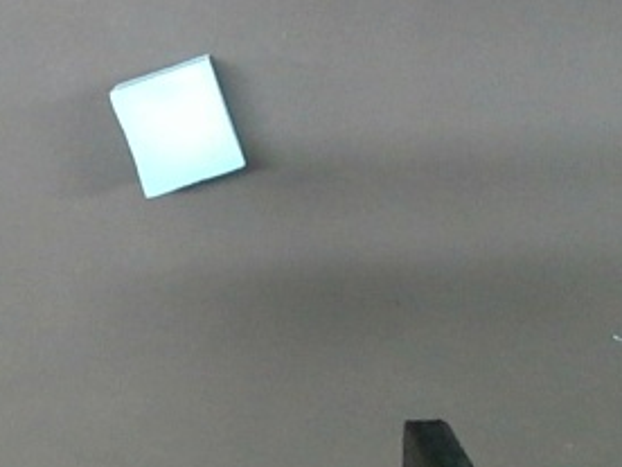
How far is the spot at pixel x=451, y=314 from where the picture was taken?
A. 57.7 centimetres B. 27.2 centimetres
A
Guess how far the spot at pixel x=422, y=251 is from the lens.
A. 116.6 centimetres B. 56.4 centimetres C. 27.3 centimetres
B
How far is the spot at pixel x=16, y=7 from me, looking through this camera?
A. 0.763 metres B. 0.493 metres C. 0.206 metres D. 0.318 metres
B
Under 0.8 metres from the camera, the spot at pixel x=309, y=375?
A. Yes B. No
A
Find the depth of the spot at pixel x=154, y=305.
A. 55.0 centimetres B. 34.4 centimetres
A
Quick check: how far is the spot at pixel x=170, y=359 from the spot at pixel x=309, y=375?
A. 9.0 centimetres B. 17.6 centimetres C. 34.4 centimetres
A
